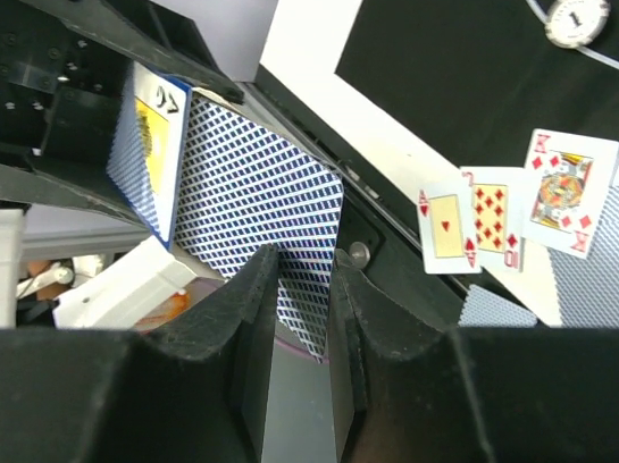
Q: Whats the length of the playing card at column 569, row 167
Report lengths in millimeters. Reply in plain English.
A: A ruler laid along the playing card at column 569, row 167 would read about 86 mm.
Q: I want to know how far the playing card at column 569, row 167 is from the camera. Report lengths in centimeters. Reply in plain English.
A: The playing card at column 569, row 167 has a depth from the camera of 33.4 cm.
